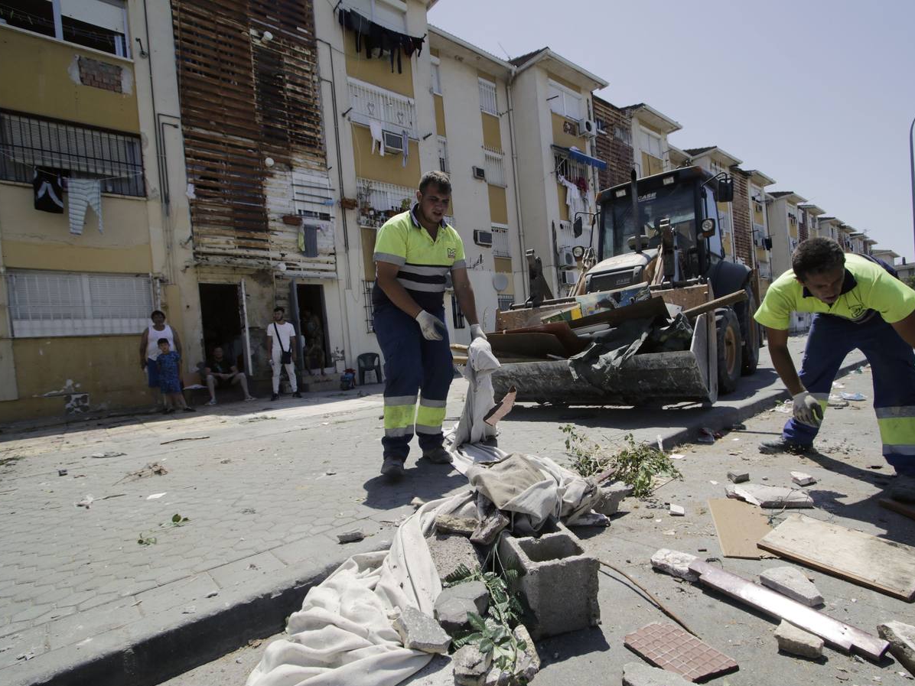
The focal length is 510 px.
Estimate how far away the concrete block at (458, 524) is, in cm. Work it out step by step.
Endpoints: (433, 523), (476, 527)
Actual size ≈ 17.7 cm
Size in the image = √((476 - 433)² + (527 - 523)²) = 43 px
Distance = focal length × actual size / size in the image = 510 × 17.7 / 43 = 209.9 cm
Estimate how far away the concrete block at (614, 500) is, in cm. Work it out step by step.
Endpoints: (620, 481), (606, 515)
Actual size ≈ 19.2 cm
Size in the image = √((620 - 606)² + (515 - 481)²) = 37 px
Distance = focal length × actual size / size in the image = 510 × 19.2 / 37 = 264.6 cm
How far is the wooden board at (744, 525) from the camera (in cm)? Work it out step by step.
Endpoints: (715, 528), (772, 528)
Actual size ≈ 27.0 cm
Size in the image = 772 - 715 = 57 px
Distance = focal length × actual size / size in the image = 510 × 27.0 / 57 = 241.6 cm
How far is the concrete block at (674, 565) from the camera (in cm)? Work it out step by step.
Endpoints: (650, 559), (699, 573)
Actual size ≈ 20.6 cm
Size in the image = √((699 - 650)² + (573 - 559)²) = 51 px
Distance = focal length × actual size / size in the image = 510 × 20.6 / 51 = 206.0 cm
